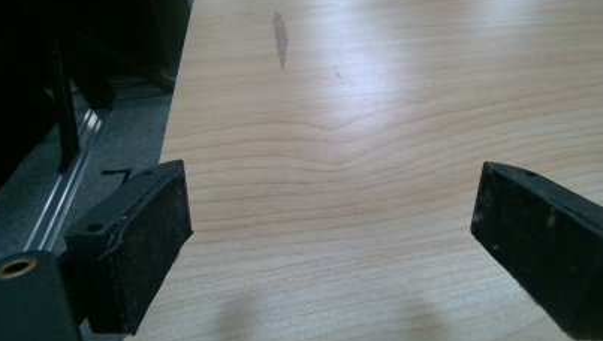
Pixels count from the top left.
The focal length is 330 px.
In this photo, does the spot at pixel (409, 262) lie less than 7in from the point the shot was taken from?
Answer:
yep
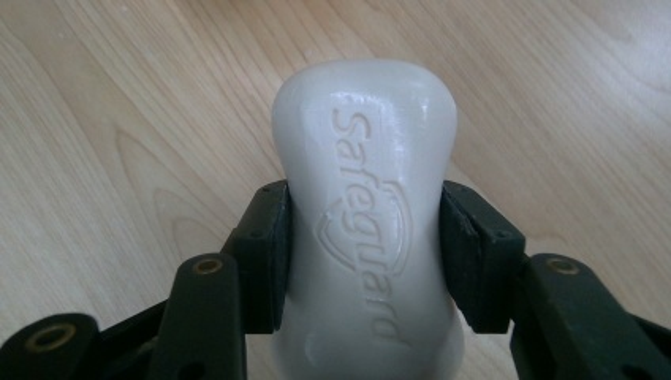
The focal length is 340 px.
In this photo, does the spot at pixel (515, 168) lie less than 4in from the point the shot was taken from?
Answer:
nope
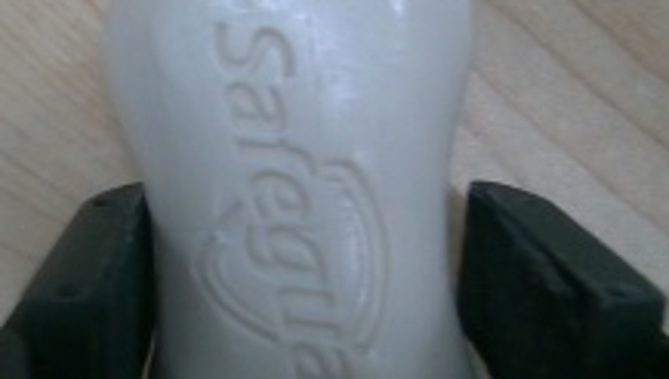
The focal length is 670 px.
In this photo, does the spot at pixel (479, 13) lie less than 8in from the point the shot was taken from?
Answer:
yep
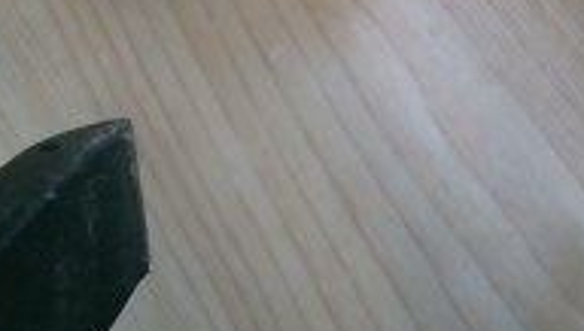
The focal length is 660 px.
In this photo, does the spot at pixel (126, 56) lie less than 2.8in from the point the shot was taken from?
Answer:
nope
